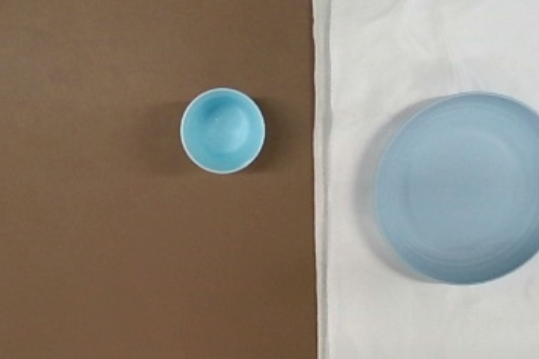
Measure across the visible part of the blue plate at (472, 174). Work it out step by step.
Actual span ≈ 19.8 cm
Opposite edges: (471, 93), (471, 282)
Apparent span = 282 − 93 = 189 px
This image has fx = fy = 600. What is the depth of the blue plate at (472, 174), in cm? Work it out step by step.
Depth = focal length × actual span ÷ apparent span = 600 × 19.8 ÷ 189 = 62.9 cm
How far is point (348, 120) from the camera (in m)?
0.620
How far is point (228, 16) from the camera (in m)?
0.602
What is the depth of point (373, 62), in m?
0.608
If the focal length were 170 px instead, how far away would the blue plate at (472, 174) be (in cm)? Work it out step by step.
Depth = focal length × actual span ÷ apparent span = 170 × 19.8 ÷ 189 = 17.8 cm
